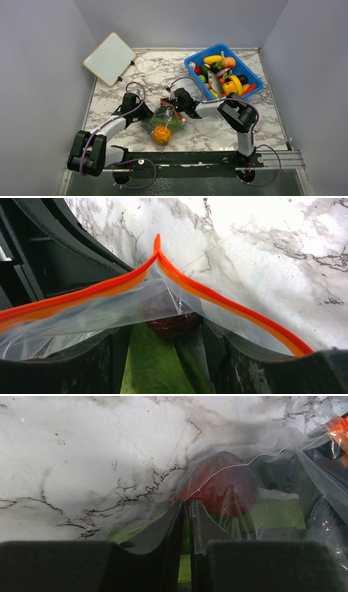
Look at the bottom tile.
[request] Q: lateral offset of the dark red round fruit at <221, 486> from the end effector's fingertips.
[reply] 2.6 centimeters right.
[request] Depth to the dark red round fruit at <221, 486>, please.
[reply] 17.3 centimeters.
